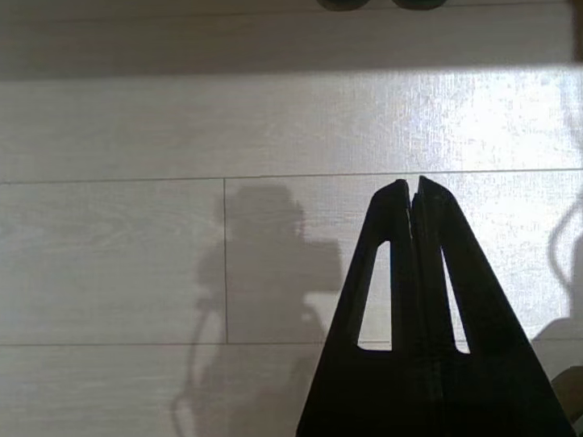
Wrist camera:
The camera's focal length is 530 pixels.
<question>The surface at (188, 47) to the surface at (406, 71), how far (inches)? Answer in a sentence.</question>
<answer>A string stretched from the surface at (188, 47) to the surface at (406, 71) would measure 10.2 inches.</answer>
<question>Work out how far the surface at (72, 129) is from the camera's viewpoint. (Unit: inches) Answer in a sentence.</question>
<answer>The surface at (72, 129) sits 26.4 inches from the camera.</answer>
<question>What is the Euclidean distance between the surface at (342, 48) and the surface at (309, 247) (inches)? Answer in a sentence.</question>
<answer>Measured point to point, the surface at (342, 48) and the surface at (309, 247) are 9.3 inches apart.</answer>
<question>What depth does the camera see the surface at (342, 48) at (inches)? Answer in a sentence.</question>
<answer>The estimated depth of the surface at (342, 48) from the camera is 24.1 inches.</answer>
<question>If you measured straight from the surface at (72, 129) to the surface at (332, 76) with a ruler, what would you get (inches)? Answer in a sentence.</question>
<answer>The segment joining the surface at (72, 129) and the surface at (332, 76) has a length of 12.6 inches.</answer>
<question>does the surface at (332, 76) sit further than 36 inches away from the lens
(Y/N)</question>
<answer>N.</answer>
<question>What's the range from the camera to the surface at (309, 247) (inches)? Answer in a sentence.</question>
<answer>The distance between the lens and the surface at (309, 247) is 24.3 inches.</answer>
